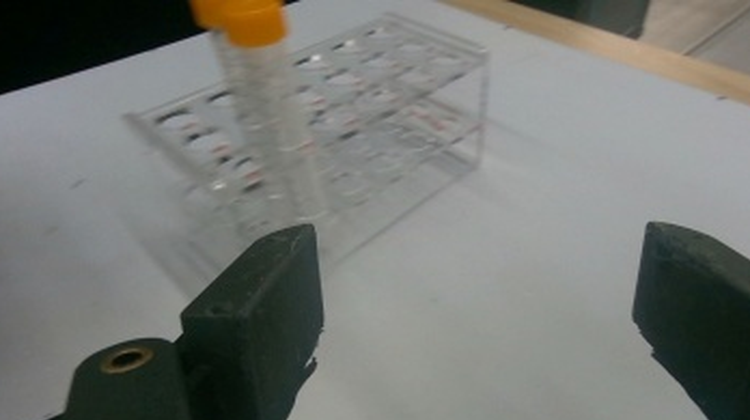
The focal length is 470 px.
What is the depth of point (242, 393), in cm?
7.2
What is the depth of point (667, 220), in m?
0.260
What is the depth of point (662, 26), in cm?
214.7
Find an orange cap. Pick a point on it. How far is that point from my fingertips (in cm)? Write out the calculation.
Where the fingertips would meet: pixel (482, 285), depth ≈ 11.2 cm
Orange cap: pixel (253, 26), depth ≈ 15.0 cm
Ahead = object depth - fingertip depth = 15.0 - 11.2 = 3.8 cm
Right of the fingertips ≈ -7.1 cm
Down from the fingertips ≈ -8.1 cm
Straight-line distance = sqrt(ahead^2 + right^2 + down^2) = sqrt(3.8^2 + (-7.1)^2 + (-8.1)^2) = 11.4 cm
